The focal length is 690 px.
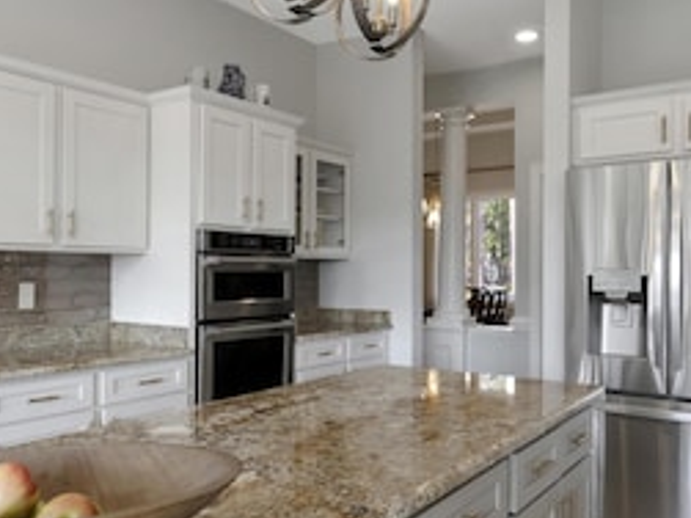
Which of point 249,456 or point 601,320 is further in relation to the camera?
point 601,320

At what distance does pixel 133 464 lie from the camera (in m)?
1.11

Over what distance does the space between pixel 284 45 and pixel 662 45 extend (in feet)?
7.97

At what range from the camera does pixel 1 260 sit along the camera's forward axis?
309 cm

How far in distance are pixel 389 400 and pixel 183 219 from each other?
1713mm

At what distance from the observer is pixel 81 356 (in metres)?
3.00

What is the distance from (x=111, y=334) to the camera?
3577mm

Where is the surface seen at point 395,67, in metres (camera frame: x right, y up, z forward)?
(0.31, 1.32, 4.85)

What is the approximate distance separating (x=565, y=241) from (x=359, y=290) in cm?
173

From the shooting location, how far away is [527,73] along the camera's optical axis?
563 cm

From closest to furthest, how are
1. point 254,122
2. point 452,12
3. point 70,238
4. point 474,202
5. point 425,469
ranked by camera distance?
1. point 425,469
2. point 70,238
3. point 254,122
4. point 452,12
5. point 474,202

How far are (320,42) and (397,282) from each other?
193cm

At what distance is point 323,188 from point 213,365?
5.98 feet

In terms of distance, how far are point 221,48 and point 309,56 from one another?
3.21ft

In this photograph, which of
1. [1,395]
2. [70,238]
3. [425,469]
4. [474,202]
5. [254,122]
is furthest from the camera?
[474,202]

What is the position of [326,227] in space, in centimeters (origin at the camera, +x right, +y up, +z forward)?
(-17, 21, 480)

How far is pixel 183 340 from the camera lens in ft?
10.9

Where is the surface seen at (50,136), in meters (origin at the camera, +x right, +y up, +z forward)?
(-1.33, 0.54, 2.99)

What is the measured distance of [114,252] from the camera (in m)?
3.33

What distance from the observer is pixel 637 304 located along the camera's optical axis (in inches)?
134

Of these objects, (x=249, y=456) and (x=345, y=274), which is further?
(x=345, y=274)

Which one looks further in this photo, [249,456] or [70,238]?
[70,238]

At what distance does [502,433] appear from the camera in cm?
167
